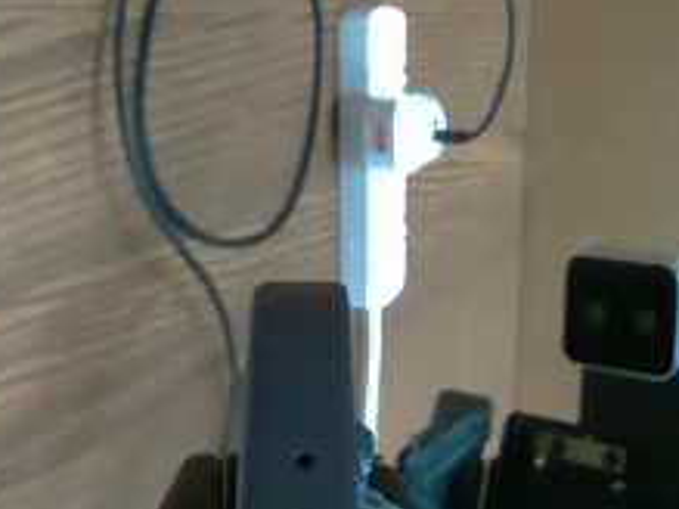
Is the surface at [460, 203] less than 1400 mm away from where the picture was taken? yes
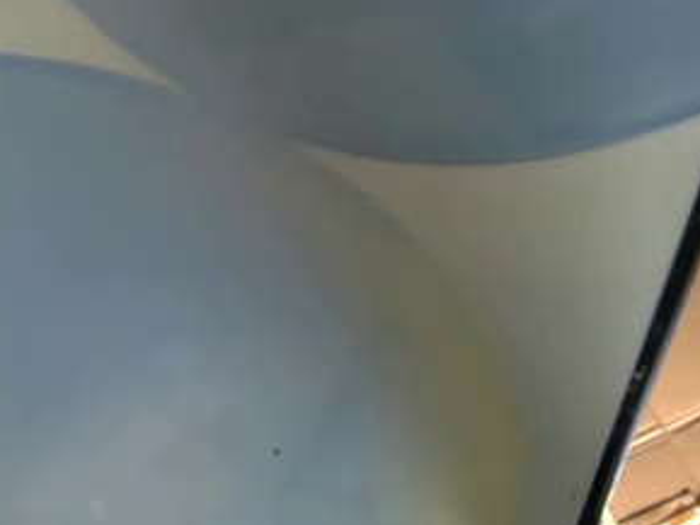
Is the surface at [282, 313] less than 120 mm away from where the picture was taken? yes
